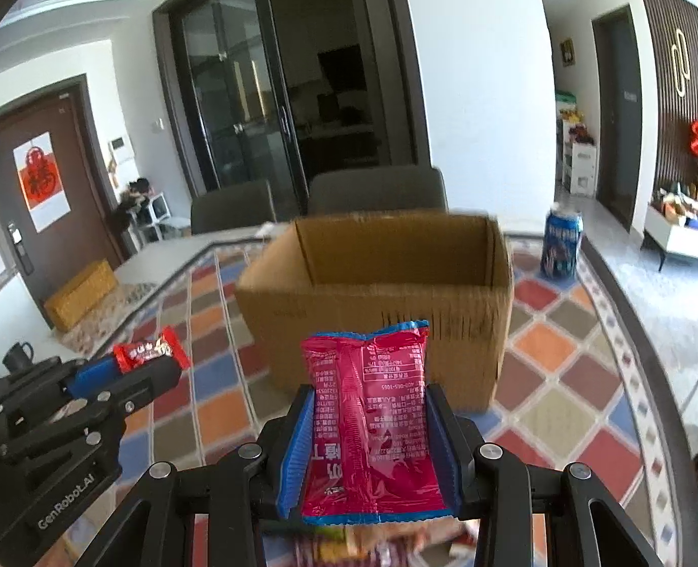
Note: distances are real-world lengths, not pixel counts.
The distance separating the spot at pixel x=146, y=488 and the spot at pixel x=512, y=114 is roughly 1.501 meters.
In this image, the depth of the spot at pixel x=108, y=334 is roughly 0.556 meters.
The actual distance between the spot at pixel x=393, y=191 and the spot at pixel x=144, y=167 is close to 2.075 meters.
